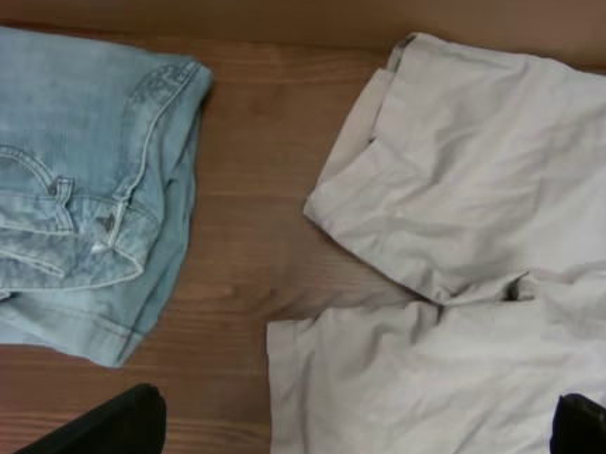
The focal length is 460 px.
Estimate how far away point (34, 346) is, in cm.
41.3
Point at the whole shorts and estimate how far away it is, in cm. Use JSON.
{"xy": [582, 210], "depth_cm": 46.3}
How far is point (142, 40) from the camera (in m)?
0.47
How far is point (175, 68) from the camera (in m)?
0.41
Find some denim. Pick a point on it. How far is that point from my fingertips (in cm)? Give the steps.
Where the fingertips would meet: pixel (357, 409), depth ≈ 9.5 cm
Denim: pixel (52, 176), depth ≈ 40.0 cm
Forward = object depth − fingertip depth = 40.0 − 9.5 = 30.5 cm
Right of the fingertips ≈ -27.3 cm
Down from the fingertips ≈ -9.7 cm
Straight-line distance = √(forward² + right² + down²) = √(30.5² + (-27.3)² + (-9.7)²) = 42.1 cm
